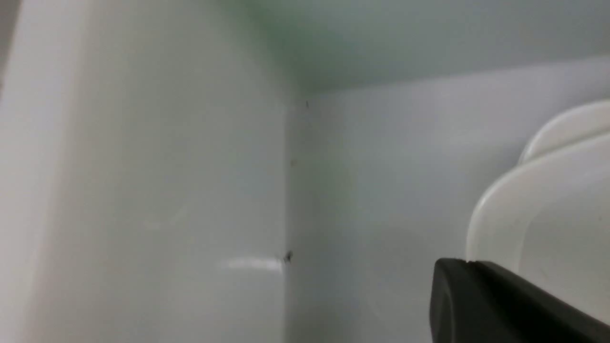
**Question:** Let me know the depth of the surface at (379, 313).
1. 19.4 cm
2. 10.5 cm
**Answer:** 1.

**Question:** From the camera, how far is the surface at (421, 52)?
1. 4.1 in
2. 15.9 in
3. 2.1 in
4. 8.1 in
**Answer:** 4.

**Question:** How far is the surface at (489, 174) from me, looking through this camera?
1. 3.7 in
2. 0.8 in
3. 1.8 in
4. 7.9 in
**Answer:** 4.

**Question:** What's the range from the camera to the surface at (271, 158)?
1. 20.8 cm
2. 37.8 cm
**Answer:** 1.

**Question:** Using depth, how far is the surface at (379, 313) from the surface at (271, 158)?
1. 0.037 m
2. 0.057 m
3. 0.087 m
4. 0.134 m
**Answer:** 3.

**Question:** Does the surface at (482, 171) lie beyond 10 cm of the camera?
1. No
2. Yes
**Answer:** 2.

